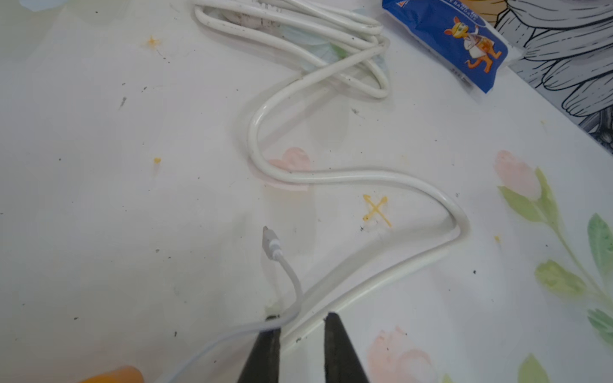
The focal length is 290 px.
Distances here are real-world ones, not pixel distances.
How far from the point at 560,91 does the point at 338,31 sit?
322 millimetres

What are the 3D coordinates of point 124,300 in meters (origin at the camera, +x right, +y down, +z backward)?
(-0.095, 0.053, -0.155)

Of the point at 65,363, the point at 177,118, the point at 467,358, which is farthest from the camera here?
the point at 177,118

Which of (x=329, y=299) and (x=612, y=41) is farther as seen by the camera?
(x=612, y=41)

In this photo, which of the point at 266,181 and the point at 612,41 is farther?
the point at 612,41

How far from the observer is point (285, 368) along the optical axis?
15.9 cm

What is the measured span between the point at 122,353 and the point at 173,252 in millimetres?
48

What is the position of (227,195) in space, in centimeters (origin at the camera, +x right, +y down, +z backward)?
(-5.2, 0.2, -19.0)

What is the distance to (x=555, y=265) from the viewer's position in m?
0.23

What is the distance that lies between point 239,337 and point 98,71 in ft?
0.65

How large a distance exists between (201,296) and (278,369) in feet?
0.25

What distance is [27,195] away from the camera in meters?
0.16

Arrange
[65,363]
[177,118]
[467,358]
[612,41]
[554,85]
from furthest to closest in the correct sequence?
[554,85] > [612,41] > [177,118] > [467,358] > [65,363]

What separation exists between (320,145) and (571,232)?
220mm

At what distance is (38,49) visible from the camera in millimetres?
202

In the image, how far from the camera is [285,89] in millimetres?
215

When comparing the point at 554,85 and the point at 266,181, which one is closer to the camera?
the point at 266,181

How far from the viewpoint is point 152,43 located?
22.6cm

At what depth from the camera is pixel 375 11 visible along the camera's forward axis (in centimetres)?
31.3

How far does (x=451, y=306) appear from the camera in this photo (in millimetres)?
194

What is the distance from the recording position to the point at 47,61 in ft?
0.66

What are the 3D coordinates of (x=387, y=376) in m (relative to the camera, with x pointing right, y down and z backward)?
(0.045, 0.096, -0.169)

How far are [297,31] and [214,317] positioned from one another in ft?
0.72
